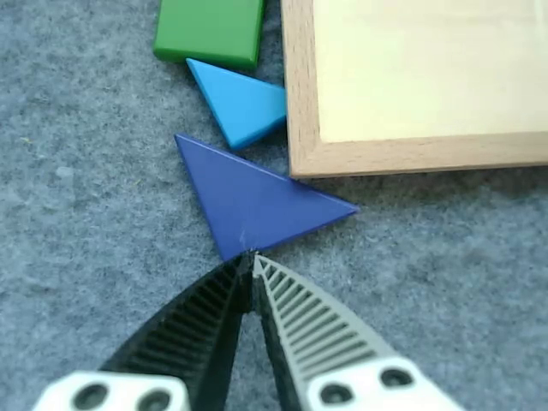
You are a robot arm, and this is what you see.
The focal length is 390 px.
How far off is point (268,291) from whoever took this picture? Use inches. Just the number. 4
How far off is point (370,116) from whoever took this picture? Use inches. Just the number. 5
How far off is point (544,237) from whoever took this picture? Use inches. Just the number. 5
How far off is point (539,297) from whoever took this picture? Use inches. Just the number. 5
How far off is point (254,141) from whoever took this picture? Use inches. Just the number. 5
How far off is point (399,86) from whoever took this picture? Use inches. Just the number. 5
